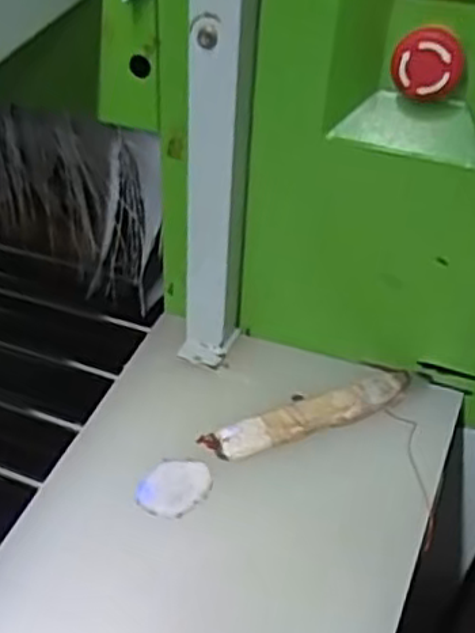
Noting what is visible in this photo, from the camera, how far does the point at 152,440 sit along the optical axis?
549mm

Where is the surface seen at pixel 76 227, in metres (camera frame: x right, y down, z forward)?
(-0.131, -0.071, 0.661)

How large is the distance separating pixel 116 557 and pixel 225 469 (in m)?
0.095

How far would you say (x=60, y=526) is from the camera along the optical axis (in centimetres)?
48.7

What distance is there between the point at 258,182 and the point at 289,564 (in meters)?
0.248

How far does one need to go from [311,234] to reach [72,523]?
254 millimetres

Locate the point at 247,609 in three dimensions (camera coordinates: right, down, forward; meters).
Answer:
(0.007, 0.174, 0.466)

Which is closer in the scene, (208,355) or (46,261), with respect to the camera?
(208,355)

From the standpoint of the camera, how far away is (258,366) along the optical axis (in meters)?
0.615

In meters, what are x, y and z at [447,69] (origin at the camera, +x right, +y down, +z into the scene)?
(0.112, -0.131, 0.482)

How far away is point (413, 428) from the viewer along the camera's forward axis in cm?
56.7

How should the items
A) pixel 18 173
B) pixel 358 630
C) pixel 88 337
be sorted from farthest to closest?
pixel 88 337 → pixel 18 173 → pixel 358 630

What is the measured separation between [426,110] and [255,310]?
18.6 centimetres

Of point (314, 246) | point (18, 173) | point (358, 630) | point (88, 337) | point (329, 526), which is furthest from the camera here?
point (88, 337)

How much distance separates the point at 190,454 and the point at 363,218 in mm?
192

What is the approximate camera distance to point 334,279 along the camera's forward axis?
23.25 inches

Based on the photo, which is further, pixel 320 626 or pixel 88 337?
pixel 88 337

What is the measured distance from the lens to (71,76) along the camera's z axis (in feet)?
1.855

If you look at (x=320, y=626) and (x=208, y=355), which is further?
(x=208, y=355)

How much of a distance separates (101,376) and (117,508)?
0.647 feet

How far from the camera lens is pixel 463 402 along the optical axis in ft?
1.974

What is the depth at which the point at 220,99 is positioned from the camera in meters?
0.500

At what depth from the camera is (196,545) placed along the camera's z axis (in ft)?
1.591
